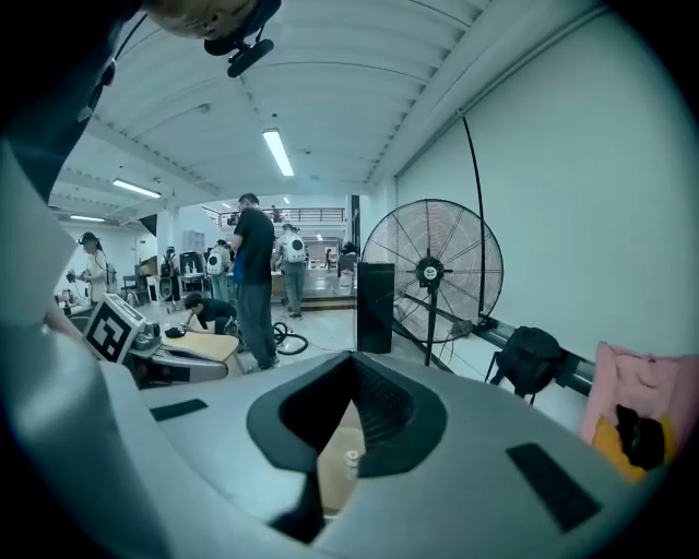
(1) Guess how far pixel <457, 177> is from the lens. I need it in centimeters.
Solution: 150.7
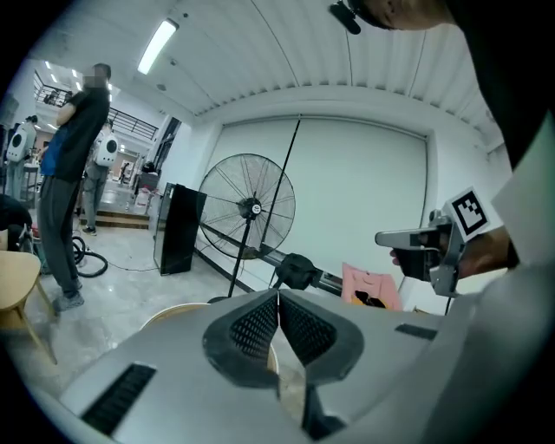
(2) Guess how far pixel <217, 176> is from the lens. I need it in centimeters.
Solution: 87.8
